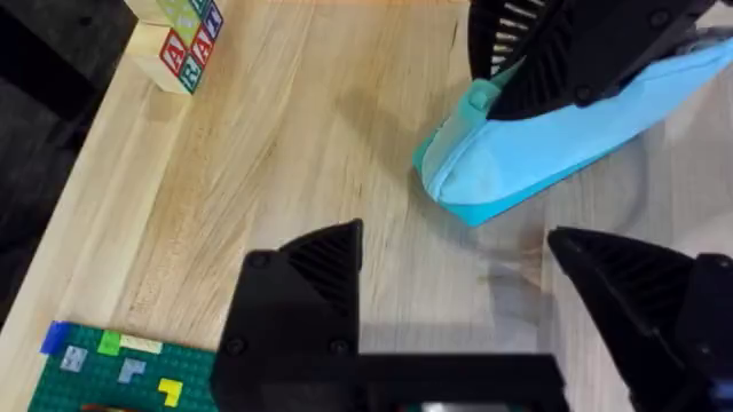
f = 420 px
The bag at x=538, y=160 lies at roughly 11.4 in from the camera.
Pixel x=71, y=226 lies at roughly 14.1 in from the camera.
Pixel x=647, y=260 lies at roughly 6.5 in from the camera.
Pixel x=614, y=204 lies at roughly 12.6 in from the camera.
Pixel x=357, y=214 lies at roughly 13.2 in from the camera.
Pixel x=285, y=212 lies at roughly 13.5 in from the camera.
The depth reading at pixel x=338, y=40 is 15.6 in.
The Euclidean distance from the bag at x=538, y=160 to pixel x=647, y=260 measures 5.4 in.
